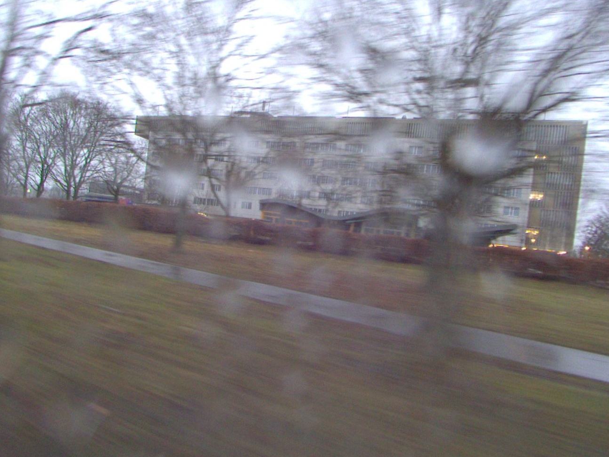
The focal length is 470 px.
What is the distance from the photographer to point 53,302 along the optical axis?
262 inches

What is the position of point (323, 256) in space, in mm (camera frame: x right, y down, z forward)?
(1413, 2049, 34455)

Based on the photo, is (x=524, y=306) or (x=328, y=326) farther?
(x=524, y=306)

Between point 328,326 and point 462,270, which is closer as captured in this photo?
point 462,270

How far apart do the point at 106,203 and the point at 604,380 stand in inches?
1774

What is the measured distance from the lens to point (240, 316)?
7.39 metres

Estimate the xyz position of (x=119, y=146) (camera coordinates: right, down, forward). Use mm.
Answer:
(-7850, -3326, 19780)

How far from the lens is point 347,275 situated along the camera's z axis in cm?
1982

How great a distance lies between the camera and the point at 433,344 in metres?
5.37

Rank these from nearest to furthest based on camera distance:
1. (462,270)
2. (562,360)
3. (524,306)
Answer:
(462,270) < (562,360) < (524,306)

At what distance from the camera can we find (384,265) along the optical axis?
32.7m

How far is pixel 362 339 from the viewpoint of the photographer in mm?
6909

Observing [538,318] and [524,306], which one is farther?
[524,306]

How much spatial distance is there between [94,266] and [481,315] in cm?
958

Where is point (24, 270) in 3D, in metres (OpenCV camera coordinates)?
(-5.72, 0.83, 9.37)

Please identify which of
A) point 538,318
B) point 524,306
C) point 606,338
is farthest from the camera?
point 524,306

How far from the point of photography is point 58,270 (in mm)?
10079

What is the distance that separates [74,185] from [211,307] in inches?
1988

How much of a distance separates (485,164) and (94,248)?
676 inches

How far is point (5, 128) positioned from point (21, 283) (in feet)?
15.1

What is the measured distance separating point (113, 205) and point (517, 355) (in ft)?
141

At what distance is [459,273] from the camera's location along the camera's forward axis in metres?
5.40

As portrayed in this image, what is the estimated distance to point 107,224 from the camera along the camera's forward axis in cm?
4446
